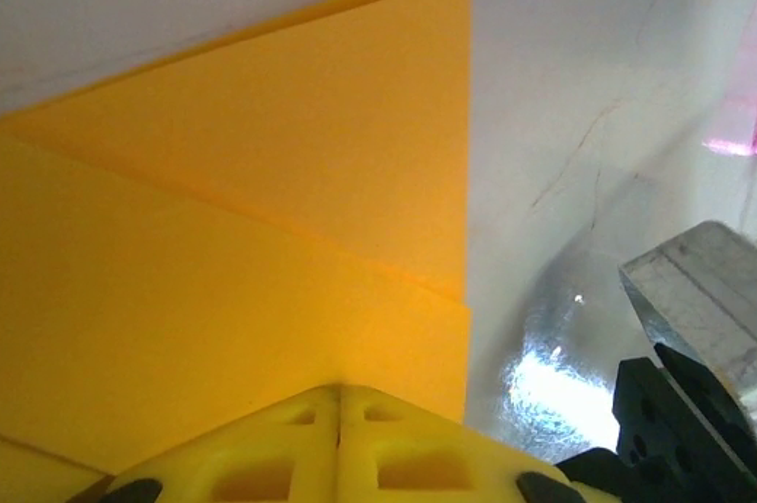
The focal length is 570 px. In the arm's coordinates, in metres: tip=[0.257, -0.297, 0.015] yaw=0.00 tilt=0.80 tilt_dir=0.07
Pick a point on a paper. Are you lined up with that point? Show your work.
Paper: at (322, 130)
Going straight down, the gripper lands at: (331, 410)
Offset right in the picture ~ -0.003 m
Offset up in the picture ~ 0.049 m
Picture right, in the arm's axes = (cos(yaw), sin(yaw)) = (cos(0.00), sin(0.00)) = (1.000, 0.000)
Picture up, in the arm's axes = (-sin(yaw), cos(yaw)) = (0.000, 1.000)
Move = offset right * picture right + offset up * picture up = -0.003 * (1.000, 0.000) + 0.049 * (0.000, 1.000) = (-0.003, 0.049) m
Goal = tip + move = (0.257, -0.297) + (-0.003, 0.049) = (0.254, -0.248) m
Distance to move = sqrt((-0.003)**2 + 0.049**2) = 0.049 m
Lined up (within 0.02 m)? 0.049 >= 0.02, so no
